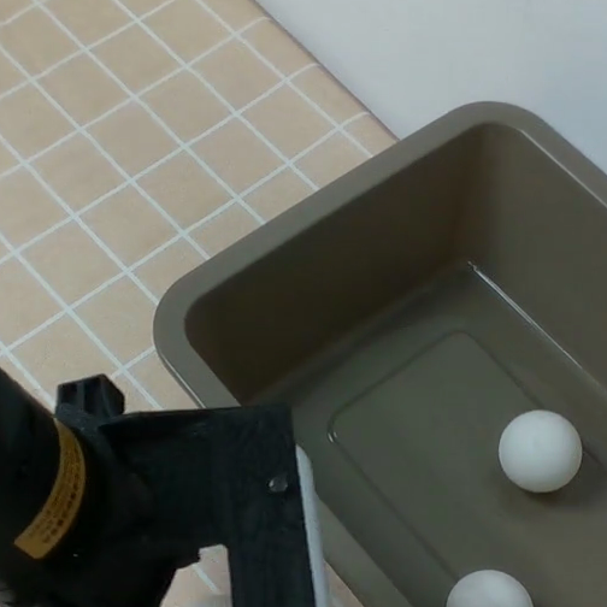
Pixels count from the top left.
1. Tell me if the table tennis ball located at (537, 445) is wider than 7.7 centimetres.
Nope.
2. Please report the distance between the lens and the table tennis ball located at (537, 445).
Approximately 53.0 centimetres.
